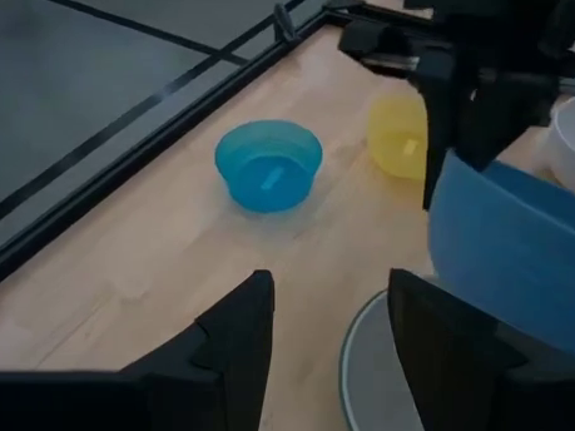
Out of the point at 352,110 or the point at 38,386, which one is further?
the point at 352,110

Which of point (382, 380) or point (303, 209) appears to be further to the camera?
point (303, 209)

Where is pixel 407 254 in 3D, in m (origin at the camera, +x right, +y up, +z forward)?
(0.124, -0.041, 0.415)

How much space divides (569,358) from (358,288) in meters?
0.334

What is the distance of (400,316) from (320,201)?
0.372m

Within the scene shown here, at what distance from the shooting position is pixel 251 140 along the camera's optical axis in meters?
0.489

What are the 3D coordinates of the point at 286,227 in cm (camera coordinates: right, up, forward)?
(-0.1, -1.3, 44.1)

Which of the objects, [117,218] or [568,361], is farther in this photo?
[117,218]

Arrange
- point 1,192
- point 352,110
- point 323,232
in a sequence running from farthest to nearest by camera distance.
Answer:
point 1,192, point 352,110, point 323,232

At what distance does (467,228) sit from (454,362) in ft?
0.389

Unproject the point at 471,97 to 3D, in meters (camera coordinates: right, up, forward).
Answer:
(0.100, 0.064, 0.217)

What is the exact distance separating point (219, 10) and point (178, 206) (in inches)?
95.25

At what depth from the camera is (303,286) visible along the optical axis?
394 millimetres

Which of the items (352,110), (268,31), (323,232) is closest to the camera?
(323,232)

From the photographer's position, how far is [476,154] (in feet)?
0.716

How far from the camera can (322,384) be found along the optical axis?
333mm

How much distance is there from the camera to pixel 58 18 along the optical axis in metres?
2.449

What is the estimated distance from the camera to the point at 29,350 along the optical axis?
35.5 centimetres

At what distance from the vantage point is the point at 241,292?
9.1cm

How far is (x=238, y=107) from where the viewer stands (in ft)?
1.923

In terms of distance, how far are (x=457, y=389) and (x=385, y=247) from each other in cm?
35.9

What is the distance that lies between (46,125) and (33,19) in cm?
112.3

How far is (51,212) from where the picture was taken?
0.433 m
